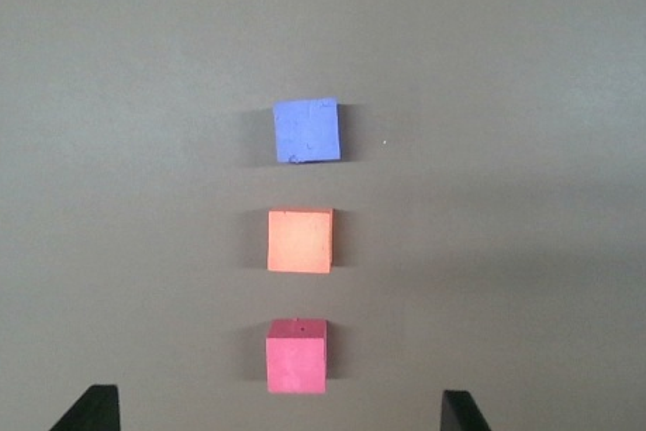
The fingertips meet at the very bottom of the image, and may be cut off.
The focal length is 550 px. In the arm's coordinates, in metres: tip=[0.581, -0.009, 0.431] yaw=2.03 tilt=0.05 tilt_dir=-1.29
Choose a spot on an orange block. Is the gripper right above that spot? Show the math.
Orange block: pixel (300, 233)
Where the gripper would land: (323, 246)
Error right in the image ≈ -0.023 m
Error up in the image ≈ 0.015 m
Image right, in the arm's axes = (cos(yaw), sin(yaw)) = (cos(2.03), sin(2.03)) = (-0.443, 0.896)
Image up, in the arm's axes = (-sin(yaw), cos(yaw)) = (-0.896, -0.443)
Move = error right × image right + error up × image up = -0.023 × (-0.443, 0.896) + 0.015 × (-0.896, -0.443) = (-0.003, -0.027) m
Target = tip + move = (0.581, -0.009) + (-0.003, -0.027) = (0.578, -0.036) m
Length of the move = √((-0.003)² + (-0.027)²) = 0.027 m
Lined up (within 0.02 m)? 0.027 ≥ 0.02, so no
